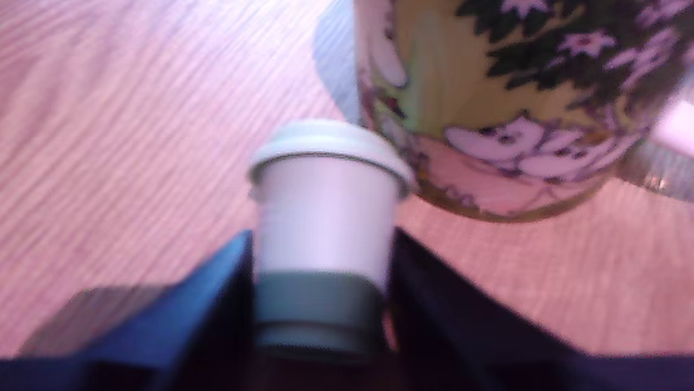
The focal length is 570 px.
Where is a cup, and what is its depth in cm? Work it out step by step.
Position in the image: (330, 180)
Edge pixels: (302, 357), (341, 123)
Apparent size = sqrt((341 - 302)^2 + (357 - 123)^2) = 237 px
Actual size ≈ 4.3 cm
Depth = focal length * actual size / apparent size = 570 * 4.3 / 237 = 10.3 cm
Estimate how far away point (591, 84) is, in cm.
9.6
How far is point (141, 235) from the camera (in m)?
0.14
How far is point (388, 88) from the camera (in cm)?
12.4
